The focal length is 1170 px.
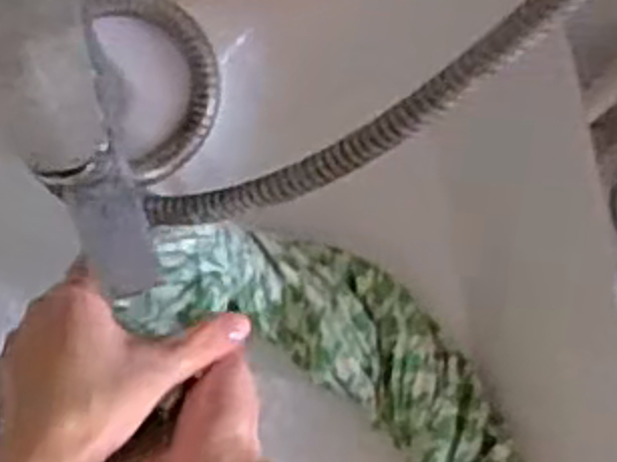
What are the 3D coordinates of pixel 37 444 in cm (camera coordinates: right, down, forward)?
(-10.2, 8.1, 43.0)

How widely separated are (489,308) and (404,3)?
156 millimetres

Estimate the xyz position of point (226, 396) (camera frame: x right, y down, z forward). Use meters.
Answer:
(-0.034, 0.068, 0.477)

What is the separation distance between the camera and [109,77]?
1.726 feet

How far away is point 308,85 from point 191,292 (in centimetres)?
13.4

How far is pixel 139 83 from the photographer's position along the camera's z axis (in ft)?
1.75

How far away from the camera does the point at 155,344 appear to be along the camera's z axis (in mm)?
485

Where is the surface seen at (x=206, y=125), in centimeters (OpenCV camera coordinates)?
(-4.7, -4.8, 53.7)

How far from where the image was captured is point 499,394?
0.60 m

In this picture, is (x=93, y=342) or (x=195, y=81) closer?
(x=93, y=342)

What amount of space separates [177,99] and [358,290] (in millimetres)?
135

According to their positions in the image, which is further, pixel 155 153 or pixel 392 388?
pixel 392 388

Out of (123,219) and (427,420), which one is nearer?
(123,219)

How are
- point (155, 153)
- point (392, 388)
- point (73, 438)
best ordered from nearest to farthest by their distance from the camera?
point (73, 438) → point (155, 153) → point (392, 388)

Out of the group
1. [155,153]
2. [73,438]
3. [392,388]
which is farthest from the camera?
[392,388]

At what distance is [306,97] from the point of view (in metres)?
0.59

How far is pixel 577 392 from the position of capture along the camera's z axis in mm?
559

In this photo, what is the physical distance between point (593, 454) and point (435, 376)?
0.266ft

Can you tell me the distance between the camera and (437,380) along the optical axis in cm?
58.5

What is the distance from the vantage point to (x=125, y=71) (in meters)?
0.53

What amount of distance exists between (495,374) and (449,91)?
0.22 meters

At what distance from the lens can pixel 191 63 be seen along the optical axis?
1.766 ft

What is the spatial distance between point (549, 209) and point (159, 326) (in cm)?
19.8
